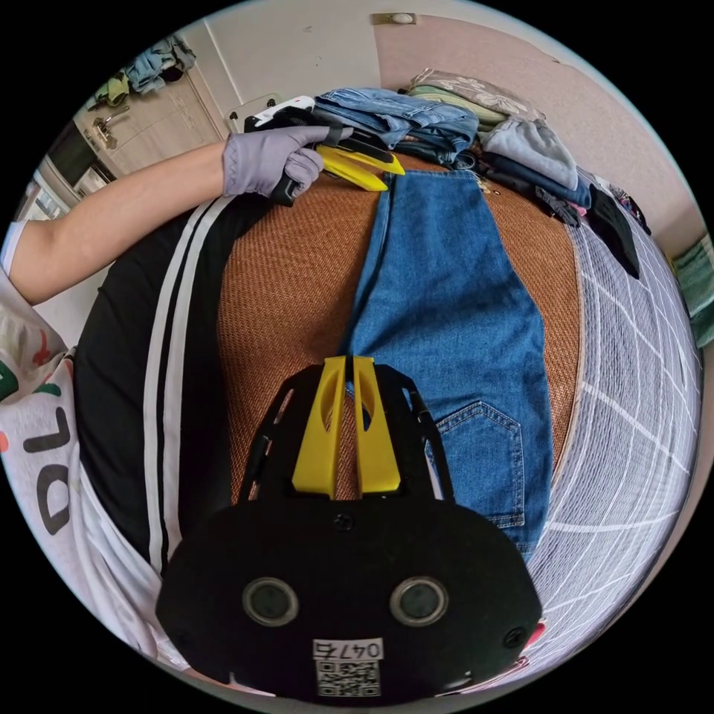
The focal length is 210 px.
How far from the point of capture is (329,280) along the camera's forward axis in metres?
0.301

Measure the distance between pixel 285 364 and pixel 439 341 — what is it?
20.7cm

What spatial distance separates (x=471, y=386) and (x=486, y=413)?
4.1cm

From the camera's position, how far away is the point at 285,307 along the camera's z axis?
0.300 meters

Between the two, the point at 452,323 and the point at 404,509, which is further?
the point at 452,323

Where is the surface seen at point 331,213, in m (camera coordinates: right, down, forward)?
(-0.054, -0.277, 0.331)

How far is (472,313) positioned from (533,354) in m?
0.117

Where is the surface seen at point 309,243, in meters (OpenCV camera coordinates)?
(-0.087, -0.203, 0.320)

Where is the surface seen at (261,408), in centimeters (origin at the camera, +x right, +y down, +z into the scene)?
(-13.9, 6.6, 27.0)

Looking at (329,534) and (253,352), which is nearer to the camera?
(329,534)

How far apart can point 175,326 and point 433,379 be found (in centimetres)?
31.9

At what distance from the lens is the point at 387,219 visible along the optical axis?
0.297 m

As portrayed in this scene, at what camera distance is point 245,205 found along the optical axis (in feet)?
0.979

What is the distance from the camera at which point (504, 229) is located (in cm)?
28.8

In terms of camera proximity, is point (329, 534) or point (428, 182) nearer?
point (329, 534)

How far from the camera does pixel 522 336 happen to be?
0.778 ft

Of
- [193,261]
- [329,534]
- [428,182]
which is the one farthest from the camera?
[428,182]

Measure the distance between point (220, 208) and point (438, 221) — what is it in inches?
14.69

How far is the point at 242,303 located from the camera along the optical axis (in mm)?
309

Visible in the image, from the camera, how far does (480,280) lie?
0.267 metres

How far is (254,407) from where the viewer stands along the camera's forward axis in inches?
10.68

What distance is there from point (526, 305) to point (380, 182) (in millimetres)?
335

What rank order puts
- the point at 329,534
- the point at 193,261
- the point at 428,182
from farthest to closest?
the point at 428,182 > the point at 193,261 > the point at 329,534
